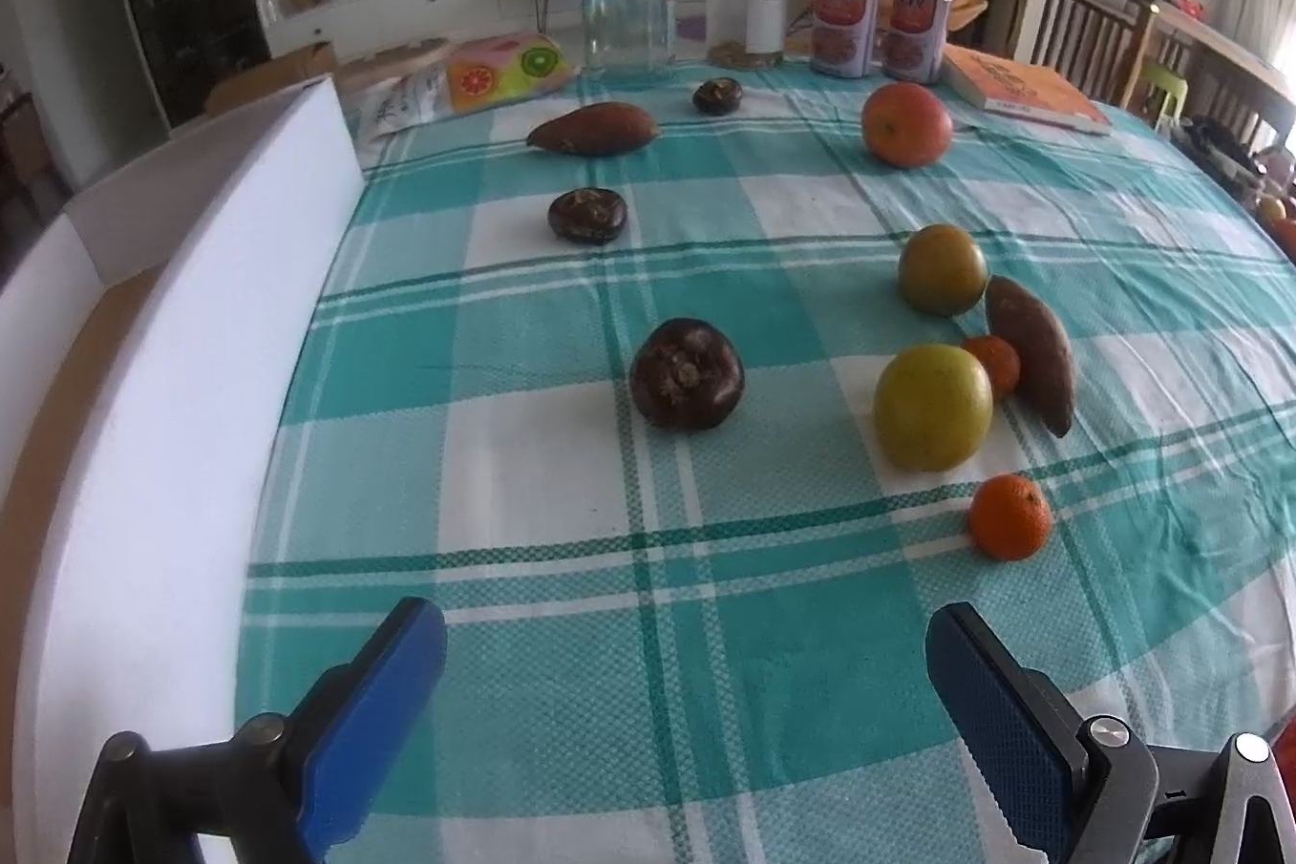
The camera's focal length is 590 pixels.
### If my eyes are on the sweet potato at <1021, 319> and I'm where the camera is, should I glance left or right to spot the dark chestnut at <687, 370>?
left

### To touch the dark chestnut at <687, 370> and then the yellow fruit at <936, 388>, should the gripper travel to the left or right?
right

### Were the yellow fruit at <936, 388> exchanged with an item placed at the very middle of the picture, in which direction, left or right, would the yellow fruit at <936, 388> be carried?
left

